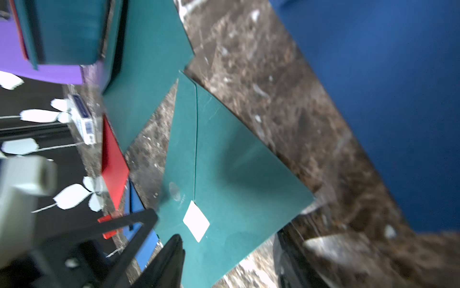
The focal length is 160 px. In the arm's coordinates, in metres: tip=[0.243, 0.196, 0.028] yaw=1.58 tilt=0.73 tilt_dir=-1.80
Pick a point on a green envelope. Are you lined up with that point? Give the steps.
Green envelope: pixel (224, 172)
Going straight down, the gripper lands at: (247, 221)
Offset right in the picture: about -0.021 m
Offset up in the picture: about 0.027 m
Picture right, in the arm's axes = (cos(yaw), sin(yaw)) = (cos(1.58), sin(1.58)) = (-0.009, 1.000)
Picture up, in the arm's axes = (-sin(yaw), cos(yaw)) = (-1.000, -0.009)
Move = offset right * picture right + offset up * picture up = -0.021 * (-0.009, 1.000) + 0.027 * (-1.000, -0.009) = (-0.027, -0.021) m
New position = tip + move = (0.243, 0.196) + (-0.027, -0.021) = (0.216, 0.175) m
Distance to move = sqrt((-0.027)^2 + (-0.021)^2) = 0.034 m
Lined up (within 0.02 m)? 0.034 >= 0.02, so no
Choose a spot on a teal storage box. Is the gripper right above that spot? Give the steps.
Teal storage box: pixel (63, 26)
Going straight down, the gripper lands at: (247, 221)
Offset right in the picture: about -0.190 m
Offset up in the picture: about 0.133 m
Picture right, in the arm's axes = (cos(yaw), sin(yaw)) = (cos(1.58), sin(1.58)) = (-0.009, 1.000)
Picture up, in the arm's axes = (-sin(yaw), cos(yaw)) = (-1.000, -0.009)
Move = offset right * picture right + offset up * picture up = -0.190 * (-0.009, 1.000) + 0.133 * (-1.000, -0.009) = (-0.131, -0.191) m
New position = tip + move = (0.243, 0.196) + (-0.131, -0.191) = (0.112, 0.005) m
Distance to move = sqrt((-0.131)^2 + (-0.191)^2) = 0.232 m
Lined up (within 0.02 m)? 0.232 >= 0.02, so no
